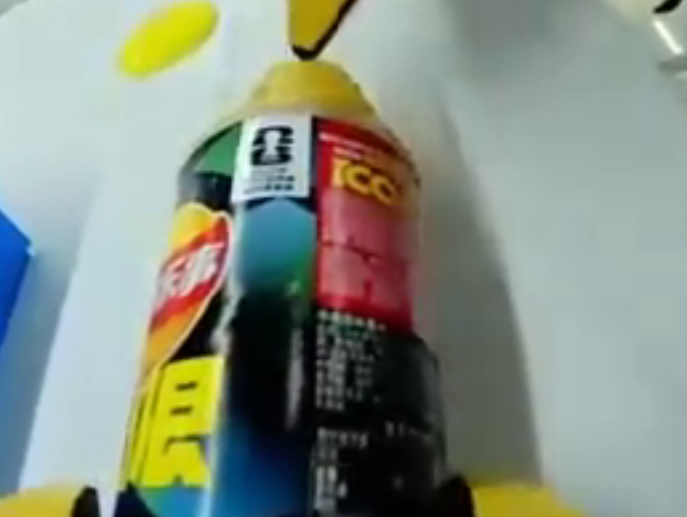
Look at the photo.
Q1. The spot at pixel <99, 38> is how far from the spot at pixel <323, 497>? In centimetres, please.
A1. 41.4 cm

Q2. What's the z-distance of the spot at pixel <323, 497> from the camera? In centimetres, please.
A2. 7.8 cm

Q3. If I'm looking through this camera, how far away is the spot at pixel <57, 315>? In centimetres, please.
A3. 21.6 cm

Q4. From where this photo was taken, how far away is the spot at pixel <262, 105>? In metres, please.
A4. 0.134 m

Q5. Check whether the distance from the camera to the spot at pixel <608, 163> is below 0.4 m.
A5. Yep

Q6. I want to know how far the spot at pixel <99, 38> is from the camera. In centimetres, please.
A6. 38.5 cm

